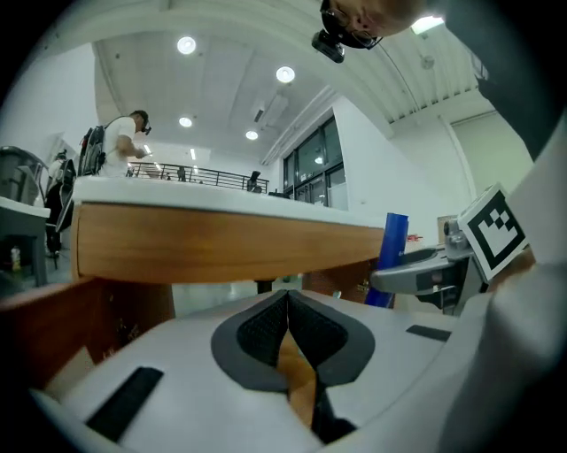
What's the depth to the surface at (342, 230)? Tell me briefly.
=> Approximately 22 centimeters.
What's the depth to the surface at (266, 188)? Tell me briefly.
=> Approximately 669 centimeters.
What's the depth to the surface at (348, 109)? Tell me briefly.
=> Approximately 266 centimeters.
